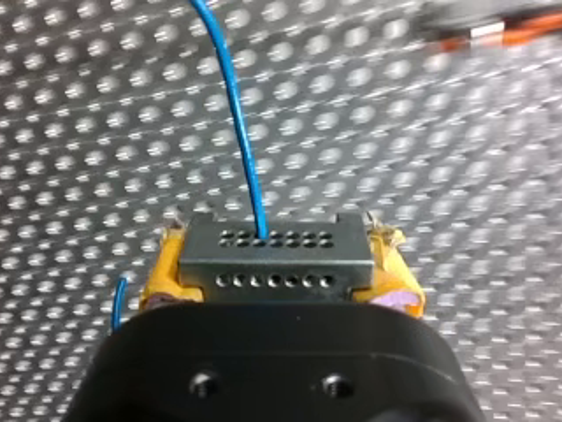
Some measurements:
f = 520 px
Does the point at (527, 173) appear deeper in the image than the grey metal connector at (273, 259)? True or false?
true
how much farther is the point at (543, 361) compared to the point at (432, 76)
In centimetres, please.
~5.3 centimeters
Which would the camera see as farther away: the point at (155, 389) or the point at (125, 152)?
the point at (125, 152)
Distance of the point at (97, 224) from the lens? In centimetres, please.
~33.5 centimeters
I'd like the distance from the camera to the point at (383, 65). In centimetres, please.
~28.1 centimeters
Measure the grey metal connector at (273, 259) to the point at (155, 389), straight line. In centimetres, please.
~5.1 centimeters
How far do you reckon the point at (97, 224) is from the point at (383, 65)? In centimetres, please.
~19.9 centimeters
